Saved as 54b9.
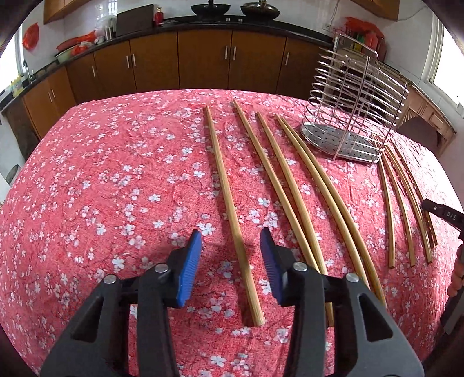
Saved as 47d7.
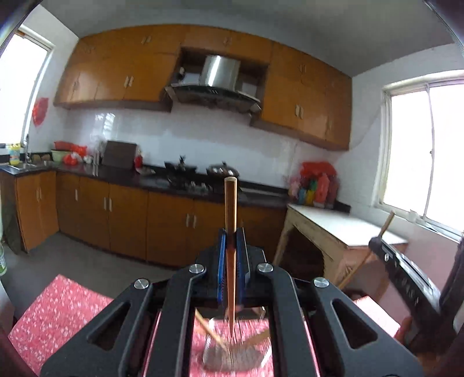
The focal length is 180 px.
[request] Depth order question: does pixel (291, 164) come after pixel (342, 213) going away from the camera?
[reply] Yes.
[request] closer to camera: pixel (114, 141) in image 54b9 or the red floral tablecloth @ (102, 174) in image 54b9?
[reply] The red floral tablecloth @ (102, 174) in image 54b9.
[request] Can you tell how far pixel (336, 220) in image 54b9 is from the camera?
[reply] 14.4 cm.
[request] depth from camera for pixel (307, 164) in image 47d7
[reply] 195.7 cm.
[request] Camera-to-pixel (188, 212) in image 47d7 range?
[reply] 137.1 cm.
